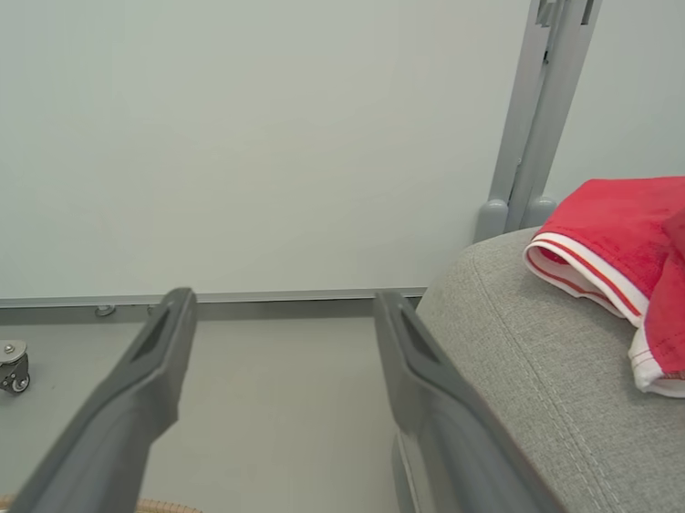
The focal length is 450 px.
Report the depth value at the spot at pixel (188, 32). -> About 20.5 inches.
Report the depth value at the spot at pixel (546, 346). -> About 12.0 inches.
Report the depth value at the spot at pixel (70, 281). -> About 27.3 inches.
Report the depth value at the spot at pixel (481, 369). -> About 12.9 inches.
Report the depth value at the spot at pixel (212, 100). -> About 22.3 inches.
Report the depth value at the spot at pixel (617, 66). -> About 23.9 inches.
